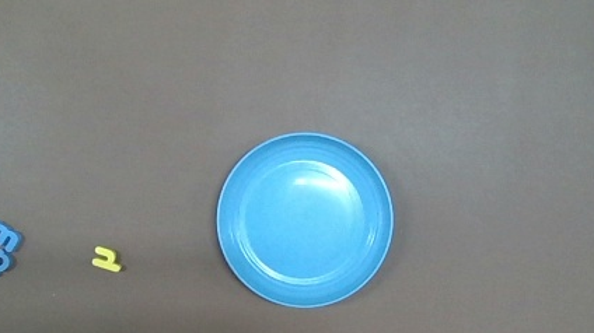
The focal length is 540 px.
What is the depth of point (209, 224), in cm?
63.5
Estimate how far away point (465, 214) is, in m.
0.63
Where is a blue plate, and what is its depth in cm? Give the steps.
Pixel: (306, 220)
Opposite edges: (217, 220), (392, 220)
Apparent size = 392 - 217 = 175 px
Physical size ~ 19.8 cm
Distance = focal length * physical size / apparent size = 540 * 19.8 / 175 = 61.1 cm
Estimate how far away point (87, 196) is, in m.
0.63
